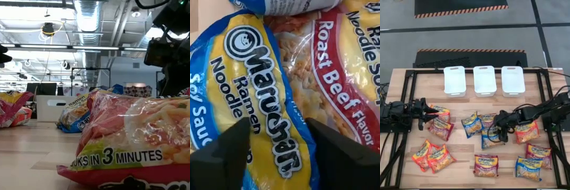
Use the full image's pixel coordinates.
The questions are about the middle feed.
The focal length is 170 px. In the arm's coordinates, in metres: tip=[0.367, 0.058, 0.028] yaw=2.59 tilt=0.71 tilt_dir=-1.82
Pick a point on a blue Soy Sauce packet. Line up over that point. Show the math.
Blue Soy Sauce packet: at (249, 90)
Going straight down, the gripper lands at: (278, 125)
Offset right in the image ≈ -0.013 m
Offset up in the image ≈ 0.017 m
Image right, in the arm's axes = (cos(yaw), sin(yaw)) = (cos(2.59), sin(2.59)) = (-0.852, 0.524)
Image up, in the arm's axes = (-sin(yaw), cos(yaw)) = (-0.524, -0.852)
Move = offset right × image right + offset up × image up = -0.013 × (-0.852, 0.524) + 0.017 × (-0.524, -0.852) = (0.002, -0.021) m
Target = tip + move = (0.367, 0.058) + (0.002, -0.021) = (0.369, 0.037) m
Length of the move = √(0.002² + (-0.021)²) = 0.021 m
Lined up already (within 0.02 m)? 0.021 ≥ 0.02, so no
